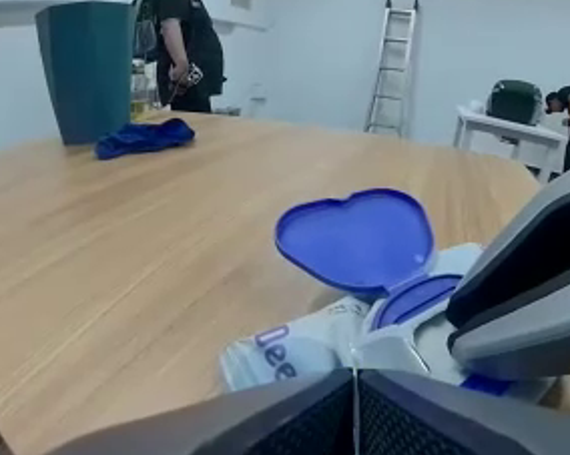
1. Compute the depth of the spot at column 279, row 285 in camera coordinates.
The spot at column 279, row 285 sits about 21.4 cm away.
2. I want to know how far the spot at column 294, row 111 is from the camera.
About 425.3 cm from the camera.
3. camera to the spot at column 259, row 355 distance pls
Roughly 13.6 cm.
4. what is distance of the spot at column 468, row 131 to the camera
141.2 cm or so.
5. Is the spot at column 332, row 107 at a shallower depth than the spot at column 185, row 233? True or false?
False
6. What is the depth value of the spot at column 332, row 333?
Somewhere near 13.4 cm.
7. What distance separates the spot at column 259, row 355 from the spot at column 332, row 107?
Approximately 423.7 cm.
